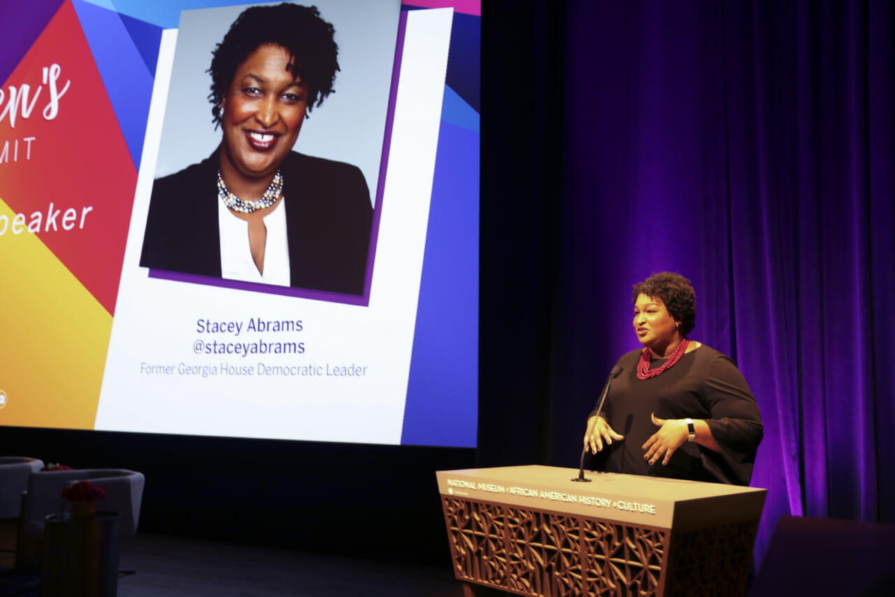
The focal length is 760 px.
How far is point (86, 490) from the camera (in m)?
2.598
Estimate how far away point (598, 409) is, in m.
2.232
